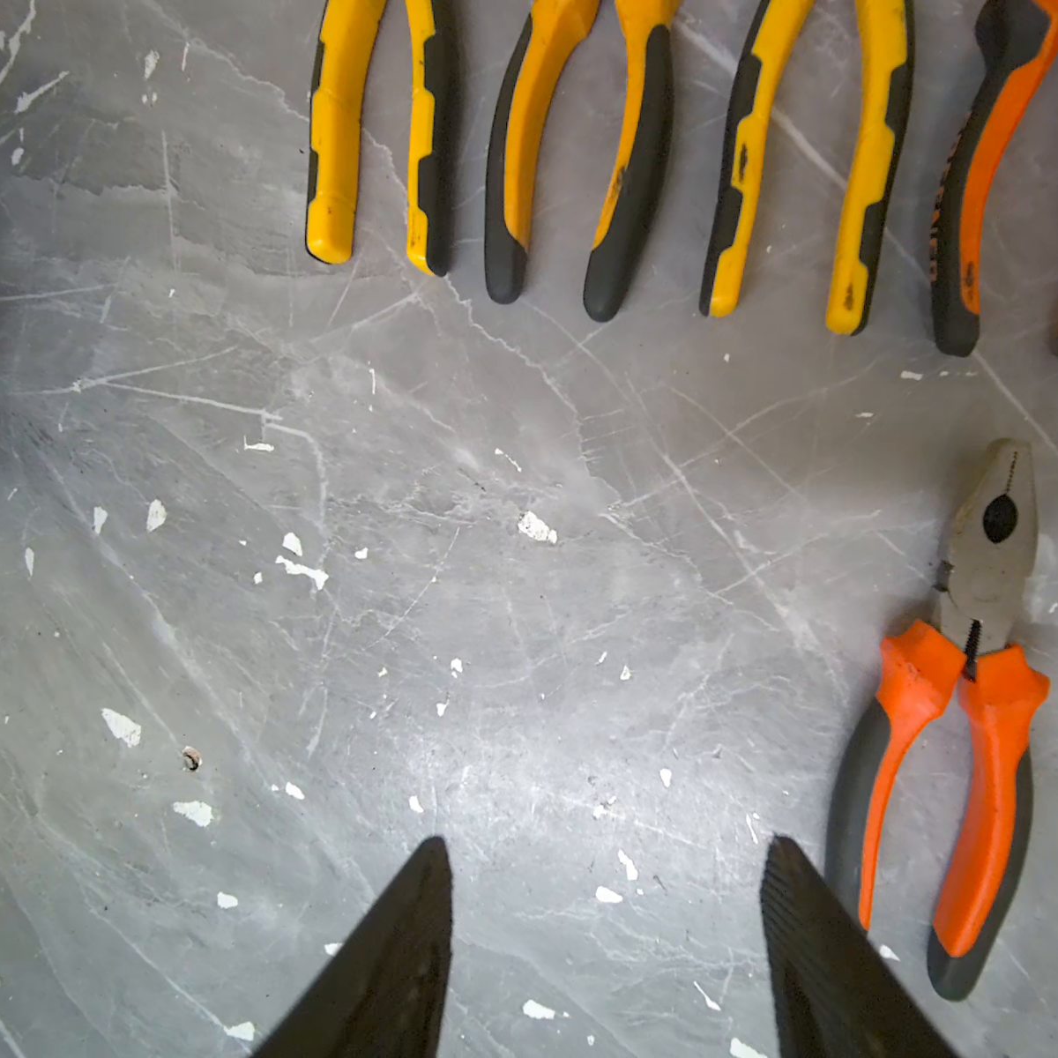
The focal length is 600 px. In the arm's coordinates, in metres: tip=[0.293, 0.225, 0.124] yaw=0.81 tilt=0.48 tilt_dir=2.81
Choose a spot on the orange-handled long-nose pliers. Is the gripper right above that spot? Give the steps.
Orange-handled long-nose pliers: pixel (1020, 63)
Where the gripper would land: (668, 675)
Error right in the image: about 0.095 m
Error up in the image: about 0.167 m
Image right, in the arm's axes = (cos(yaw), sin(yaw)) = (cos(0.81), sin(0.81)) = (0.689, 0.724)
Image up, in the arm's axes = (-sin(yaw), cos(yaw)) = (-0.724, 0.689)
Move = error right * image right + error up * image up = 0.095 * (0.689, 0.724) + 0.167 * (-0.724, 0.689) = (-0.055, 0.184) m
Goal = tip + move = (0.293, 0.225) + (-0.055, 0.184) = (0.238, 0.409) m
Length of the move = sqrt((-0.055)^2 + 0.184^2) = 0.192 m
Lined up (within 0.02 m)? 0.192 >= 0.02, so no
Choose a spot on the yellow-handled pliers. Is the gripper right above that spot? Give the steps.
Yellow-handled pliers: pixel (861, 255)
Where the gripper would land: (668, 675)
Error right in the image: about 0.058 m
Error up in the image: about 0.124 m
Image right, in the arm's axes = (cos(yaw), sin(yaw)) = (cos(0.81), sin(0.81)) = (0.689, 0.724)
Image up, in the arm's axes = (-sin(yaw), cos(yaw)) = (-0.724, 0.689)
Move = error right * image right + error up * image up = 0.058 * (0.689, 0.724) + 0.124 * (-0.724, 0.689) = (-0.050, 0.127) m
Goal = tip + move = (0.293, 0.225) + (-0.050, 0.127) = (0.243, 0.352) m
Length of the move = sqrt((-0.050)^2 + 0.127^2) = 0.136 m
Lined up (within 0.02 m)? 0.136 >= 0.02, so no
